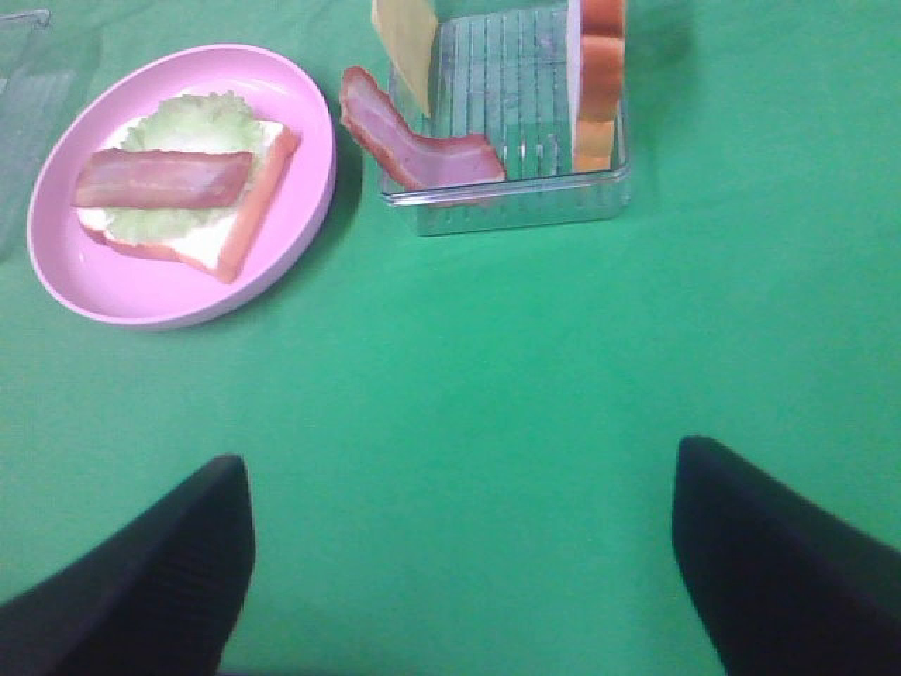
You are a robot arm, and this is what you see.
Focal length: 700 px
**I'm about to grab the plate. How wide is it in m?**
0.200 m

**Tell me the distance between the cheese @ (404, 24) and the plate @ (110, 288). Answer in m.**
0.243 m

**Tell me the distance from the camera to the ham @ (148, 179). Answer in m.**
0.430 m

**Give me the range from the camera to the cheese @ (404, 24). Answer in m.**
0.433 m

